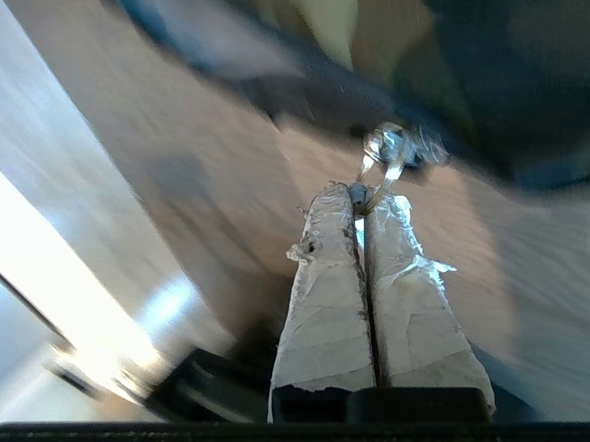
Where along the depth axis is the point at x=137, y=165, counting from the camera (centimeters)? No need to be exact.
64
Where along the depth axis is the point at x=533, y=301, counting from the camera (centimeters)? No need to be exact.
37
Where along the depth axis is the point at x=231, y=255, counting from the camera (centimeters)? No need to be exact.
66
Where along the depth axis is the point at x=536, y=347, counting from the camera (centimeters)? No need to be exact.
40
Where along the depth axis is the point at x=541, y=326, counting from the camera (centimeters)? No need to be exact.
38
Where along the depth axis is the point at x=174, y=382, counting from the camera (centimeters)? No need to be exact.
44
